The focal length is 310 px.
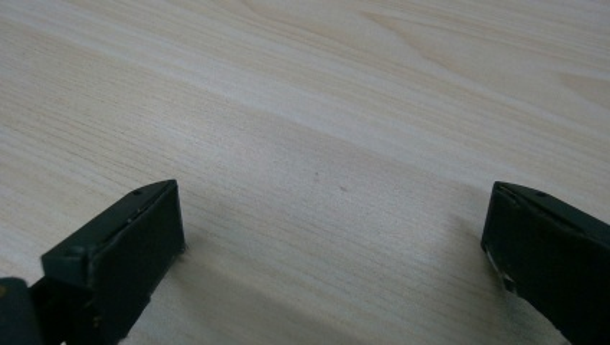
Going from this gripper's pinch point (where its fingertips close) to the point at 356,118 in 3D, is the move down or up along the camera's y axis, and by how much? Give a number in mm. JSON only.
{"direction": "up", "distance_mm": 27}

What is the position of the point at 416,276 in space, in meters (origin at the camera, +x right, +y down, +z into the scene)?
(0.034, 0.032, 0.096)

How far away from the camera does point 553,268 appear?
65mm

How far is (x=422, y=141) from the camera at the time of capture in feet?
0.38

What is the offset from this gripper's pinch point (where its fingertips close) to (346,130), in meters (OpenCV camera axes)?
(0.007, -0.023, 0.007)

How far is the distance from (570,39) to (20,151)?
9.14 inches

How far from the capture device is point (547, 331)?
89mm

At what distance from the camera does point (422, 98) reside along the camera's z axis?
12.6 centimetres

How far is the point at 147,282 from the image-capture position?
66 millimetres

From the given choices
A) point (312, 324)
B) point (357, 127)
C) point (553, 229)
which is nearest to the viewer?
point (553, 229)

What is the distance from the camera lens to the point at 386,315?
0.299ft

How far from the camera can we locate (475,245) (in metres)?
0.10

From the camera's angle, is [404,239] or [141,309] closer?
[141,309]

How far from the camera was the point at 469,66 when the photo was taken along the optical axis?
0.436 feet

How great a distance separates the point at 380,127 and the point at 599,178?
0.08 meters

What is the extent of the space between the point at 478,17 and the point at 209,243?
15.5 cm

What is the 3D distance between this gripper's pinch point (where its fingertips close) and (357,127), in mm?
27

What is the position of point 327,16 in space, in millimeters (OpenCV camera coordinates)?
(11, -73, 147)

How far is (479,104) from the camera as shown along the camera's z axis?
124 mm

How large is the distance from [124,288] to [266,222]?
50 millimetres

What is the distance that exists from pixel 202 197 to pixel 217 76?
0.177ft

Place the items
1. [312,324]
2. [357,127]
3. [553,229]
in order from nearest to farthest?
[553,229] → [312,324] → [357,127]

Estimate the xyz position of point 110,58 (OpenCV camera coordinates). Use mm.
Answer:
(-85, -50, 135)

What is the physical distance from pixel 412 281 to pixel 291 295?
37mm

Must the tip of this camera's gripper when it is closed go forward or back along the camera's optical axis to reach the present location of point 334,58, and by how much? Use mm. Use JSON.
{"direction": "forward", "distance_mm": 23}

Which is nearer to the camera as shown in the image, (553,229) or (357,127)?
(553,229)

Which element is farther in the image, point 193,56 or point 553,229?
point 193,56
